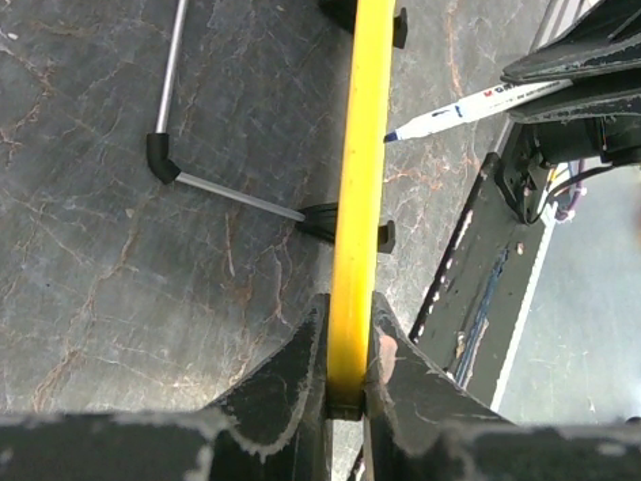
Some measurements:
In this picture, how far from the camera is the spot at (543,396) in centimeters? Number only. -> 56.3
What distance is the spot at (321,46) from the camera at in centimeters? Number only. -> 39.0
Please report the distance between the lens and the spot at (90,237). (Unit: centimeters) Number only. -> 27.1
